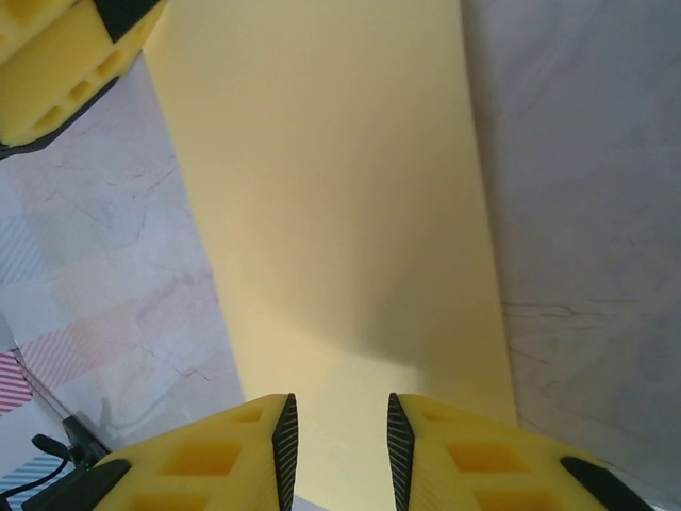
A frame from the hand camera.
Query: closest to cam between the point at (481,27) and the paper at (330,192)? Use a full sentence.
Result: Of the point at (481,27) and the paper at (330,192), the shallower in depth is the point at (481,27).
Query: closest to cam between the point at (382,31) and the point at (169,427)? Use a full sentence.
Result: Of the point at (382,31) and the point at (169,427), the shallower in depth is the point at (382,31).
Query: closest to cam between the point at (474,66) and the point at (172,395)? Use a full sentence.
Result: Of the point at (474,66) and the point at (172,395), the shallower in depth is the point at (474,66).
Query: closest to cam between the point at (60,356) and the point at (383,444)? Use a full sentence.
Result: Of the point at (60,356) and the point at (383,444), the shallower in depth is the point at (383,444).
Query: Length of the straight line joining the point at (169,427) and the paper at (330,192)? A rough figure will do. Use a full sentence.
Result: The distance separating the point at (169,427) and the paper at (330,192) is roughly 8in.
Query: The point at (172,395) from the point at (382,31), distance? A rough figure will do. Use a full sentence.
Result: Taking depth into account, the point at (172,395) and the point at (382,31) are 8in apart.
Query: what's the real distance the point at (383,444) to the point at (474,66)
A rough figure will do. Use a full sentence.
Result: The vector from the point at (383,444) to the point at (474,66) has a length of 4in.
